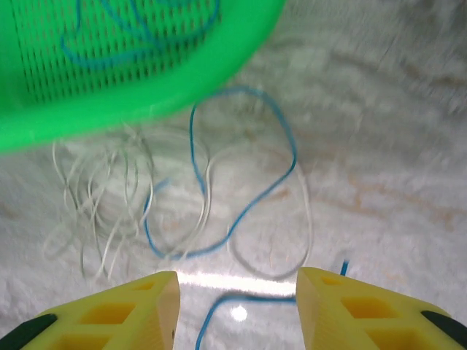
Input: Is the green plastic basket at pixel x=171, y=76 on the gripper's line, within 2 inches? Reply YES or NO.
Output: NO.
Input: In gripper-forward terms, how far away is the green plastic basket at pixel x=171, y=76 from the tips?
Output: Approximately 4 centimeters.
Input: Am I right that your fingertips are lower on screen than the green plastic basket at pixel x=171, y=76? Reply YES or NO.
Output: YES.
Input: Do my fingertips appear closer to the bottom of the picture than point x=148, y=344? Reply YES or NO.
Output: NO.
